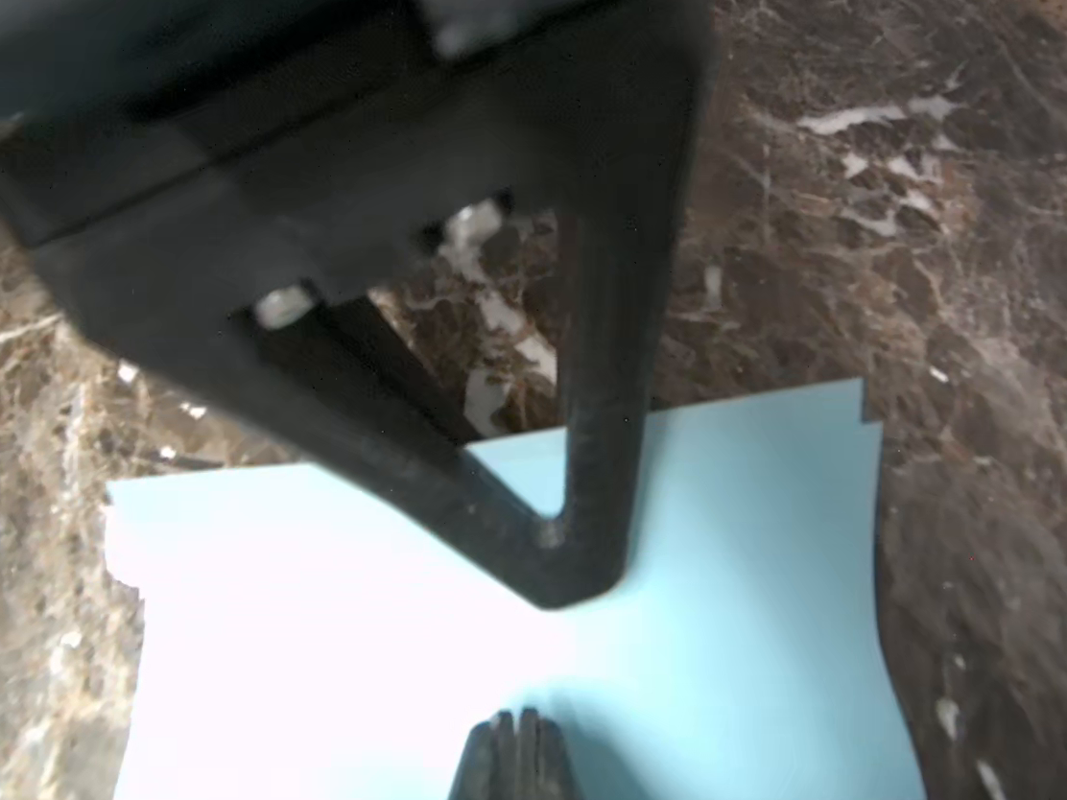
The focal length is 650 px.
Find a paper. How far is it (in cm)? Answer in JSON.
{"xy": [333, 642], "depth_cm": 10.8}
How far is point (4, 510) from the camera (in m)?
0.12
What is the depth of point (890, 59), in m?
0.17
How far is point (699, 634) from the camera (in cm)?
10.6
